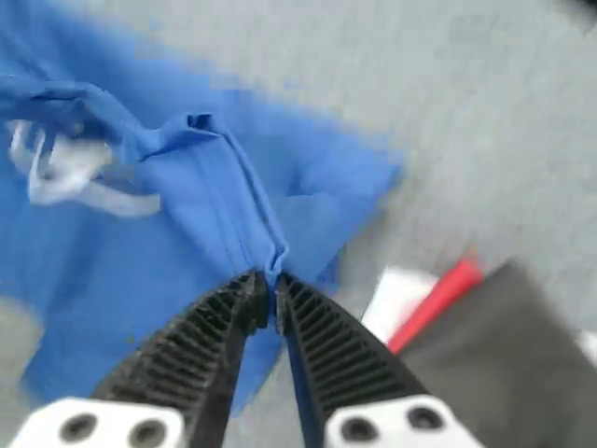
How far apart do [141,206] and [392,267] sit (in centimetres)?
16.1

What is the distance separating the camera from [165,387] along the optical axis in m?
0.08

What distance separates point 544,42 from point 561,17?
23 millimetres

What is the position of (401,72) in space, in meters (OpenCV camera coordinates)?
(0.072, -0.098, 0.279)

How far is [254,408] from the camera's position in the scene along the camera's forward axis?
26.9cm

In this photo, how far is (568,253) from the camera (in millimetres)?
297

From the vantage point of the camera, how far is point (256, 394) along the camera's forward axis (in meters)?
0.27

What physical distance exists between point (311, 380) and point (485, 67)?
273mm

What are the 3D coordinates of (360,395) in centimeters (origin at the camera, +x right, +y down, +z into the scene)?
(1.3, 3.4, 8.3)

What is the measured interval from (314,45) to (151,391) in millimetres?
242

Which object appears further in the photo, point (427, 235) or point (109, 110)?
point (427, 235)

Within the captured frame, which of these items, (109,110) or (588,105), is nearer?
(109,110)

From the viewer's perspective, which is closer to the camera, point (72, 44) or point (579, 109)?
point (72, 44)

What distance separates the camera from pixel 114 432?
71mm

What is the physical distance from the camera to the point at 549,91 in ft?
0.96

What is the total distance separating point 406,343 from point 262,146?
0.484ft

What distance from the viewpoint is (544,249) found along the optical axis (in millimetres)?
295

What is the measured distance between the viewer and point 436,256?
28.4 cm

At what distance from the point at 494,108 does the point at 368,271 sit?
140 mm

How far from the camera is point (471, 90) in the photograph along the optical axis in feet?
0.94

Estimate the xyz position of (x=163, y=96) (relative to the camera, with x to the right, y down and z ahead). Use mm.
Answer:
(-77, -74, 254)
